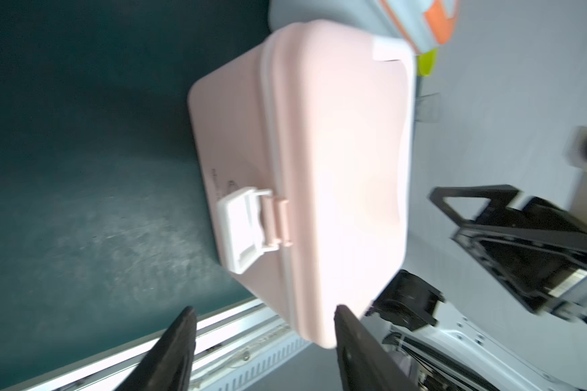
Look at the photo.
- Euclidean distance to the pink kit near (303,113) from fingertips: 9.8 cm
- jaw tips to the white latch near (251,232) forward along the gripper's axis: 5.4 cm
